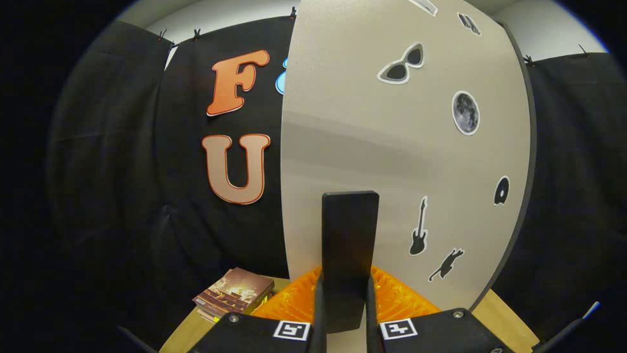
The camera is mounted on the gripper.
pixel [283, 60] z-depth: 66 cm.
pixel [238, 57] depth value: 69 cm.
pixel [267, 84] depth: 67 cm.
